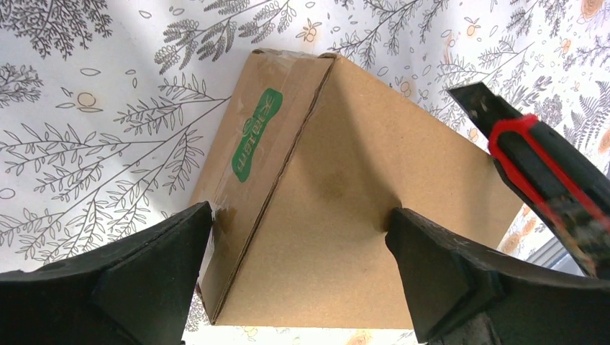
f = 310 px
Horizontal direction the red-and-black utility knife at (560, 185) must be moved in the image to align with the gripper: left.
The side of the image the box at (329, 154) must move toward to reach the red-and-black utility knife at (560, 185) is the right.
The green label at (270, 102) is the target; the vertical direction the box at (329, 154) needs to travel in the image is up.
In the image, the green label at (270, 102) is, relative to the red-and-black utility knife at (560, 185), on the left.
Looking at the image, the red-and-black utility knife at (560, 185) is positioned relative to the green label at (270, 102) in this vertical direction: down.
